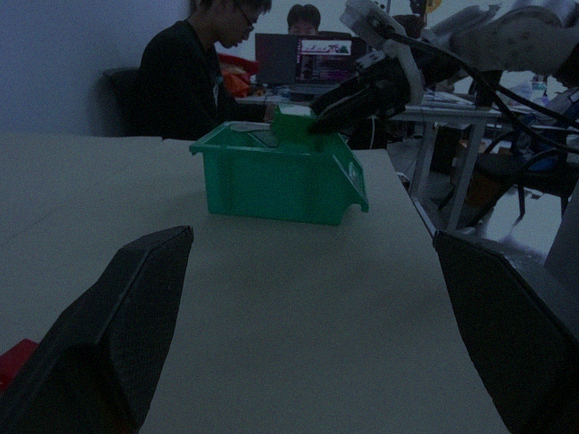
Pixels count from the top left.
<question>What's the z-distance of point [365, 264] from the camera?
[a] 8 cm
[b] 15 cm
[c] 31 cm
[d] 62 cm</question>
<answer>c</answer>
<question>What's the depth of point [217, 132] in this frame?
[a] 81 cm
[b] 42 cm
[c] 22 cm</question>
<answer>b</answer>
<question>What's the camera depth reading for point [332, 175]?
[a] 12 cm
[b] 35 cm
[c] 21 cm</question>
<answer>b</answer>
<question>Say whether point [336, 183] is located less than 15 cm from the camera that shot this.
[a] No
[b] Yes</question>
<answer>a</answer>
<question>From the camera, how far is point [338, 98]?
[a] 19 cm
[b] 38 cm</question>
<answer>b</answer>
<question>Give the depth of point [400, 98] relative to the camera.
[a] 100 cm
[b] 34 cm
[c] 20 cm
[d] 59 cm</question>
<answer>b</answer>
